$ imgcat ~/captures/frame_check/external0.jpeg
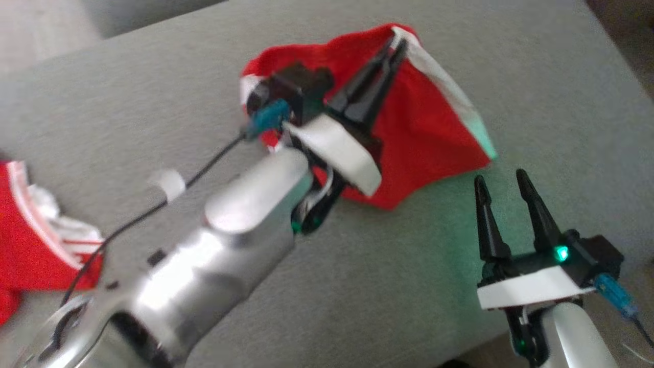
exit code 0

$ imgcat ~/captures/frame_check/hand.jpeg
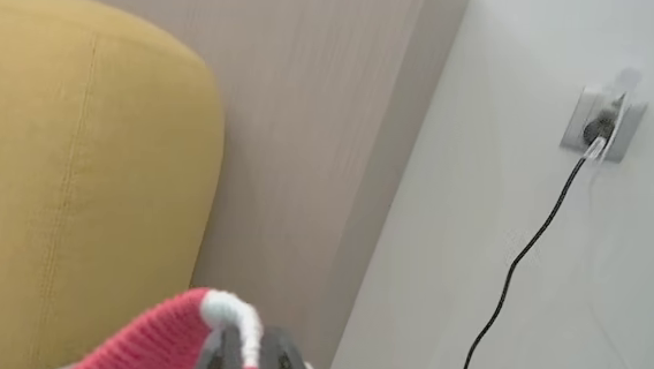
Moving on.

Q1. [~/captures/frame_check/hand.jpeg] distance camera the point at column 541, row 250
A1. 919 mm

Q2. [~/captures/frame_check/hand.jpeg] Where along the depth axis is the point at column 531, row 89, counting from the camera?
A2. 939 mm

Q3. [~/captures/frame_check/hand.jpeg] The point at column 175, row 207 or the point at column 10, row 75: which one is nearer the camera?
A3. the point at column 10, row 75

